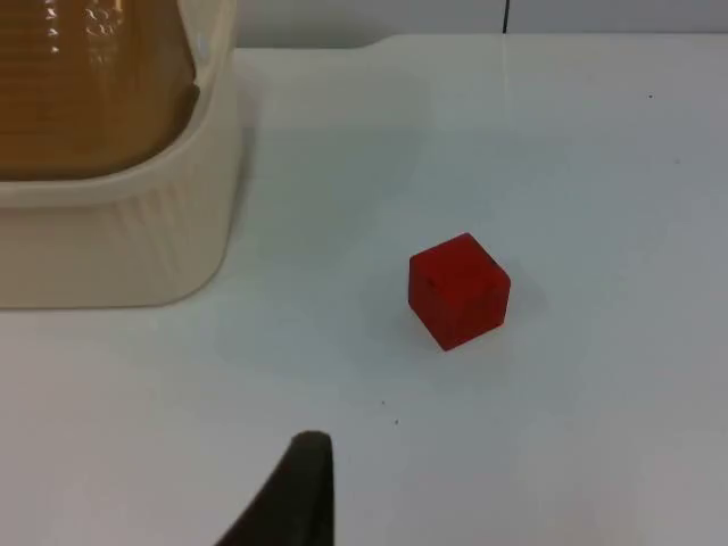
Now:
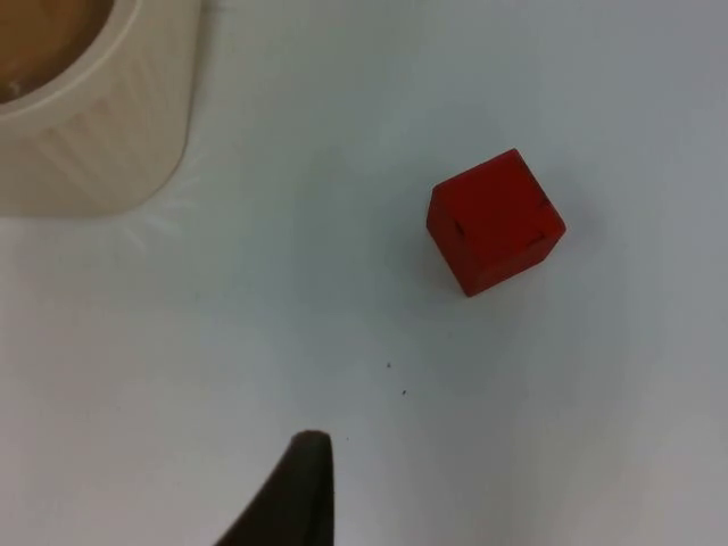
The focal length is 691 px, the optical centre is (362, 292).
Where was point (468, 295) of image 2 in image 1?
[444, 349]
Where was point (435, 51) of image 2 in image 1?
[410, 197]
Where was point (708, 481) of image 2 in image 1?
[659, 483]
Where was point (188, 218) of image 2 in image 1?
[222, 306]
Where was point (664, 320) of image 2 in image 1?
[605, 363]
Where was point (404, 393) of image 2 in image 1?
[395, 423]
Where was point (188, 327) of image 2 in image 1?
[218, 379]
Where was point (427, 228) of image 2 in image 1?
[408, 303]
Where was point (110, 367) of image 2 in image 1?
[153, 410]
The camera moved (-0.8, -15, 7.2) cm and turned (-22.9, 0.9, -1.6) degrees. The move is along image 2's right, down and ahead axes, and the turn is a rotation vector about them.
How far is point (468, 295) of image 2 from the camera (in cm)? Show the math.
Same point in image 1: (444, 349)
Lens distortion: small
Without the rotation = (444, 349) rotated by (22.9, -0.9, 1.6) degrees = (439, 68)
Disparity in y = 68 - 295 = -227 px
Pixels from centre = 68 - 292 = -224 px
Depth = (focal length * move down - pixels from centre * move ahead) / disparity = (691 * (-15) - (-224) * 7.2) / (-227) = (-10365 - (-1612.8)) / (-227) = -8752.2 / (-227) = 38.6 cm
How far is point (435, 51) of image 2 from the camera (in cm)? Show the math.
Same point in image 1: (410, 197)
Lens distortion: small
Without the rotation = (410, 197) rotated by (22.9, -0.9, 1.6) degrees = (413, -117)
Disparity in y = -117 - 51 = -168 px
Pixels from centre = -117 - 292 = -409 px
Depth = (focal length * move down - pixels from centre * move ahead) / disparity = (691 * (-15) - (-409) * 7.2) / (-168) = (-10365 - (-2944.8)) / (-168) = -7420.2 / (-168) = 44.2 cm
